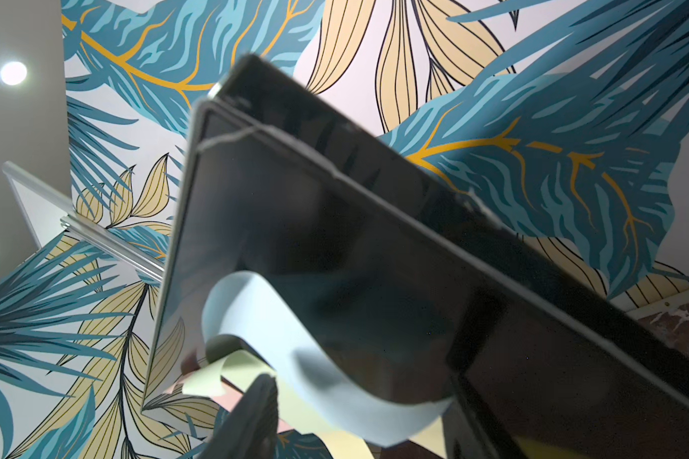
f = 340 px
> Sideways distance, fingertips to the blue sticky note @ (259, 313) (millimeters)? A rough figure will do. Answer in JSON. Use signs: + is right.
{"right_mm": -30}
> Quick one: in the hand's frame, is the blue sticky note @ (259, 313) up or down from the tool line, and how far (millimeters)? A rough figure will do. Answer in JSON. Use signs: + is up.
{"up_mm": 15}
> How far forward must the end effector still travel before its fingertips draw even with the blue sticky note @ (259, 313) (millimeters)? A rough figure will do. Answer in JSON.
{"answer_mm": 12}
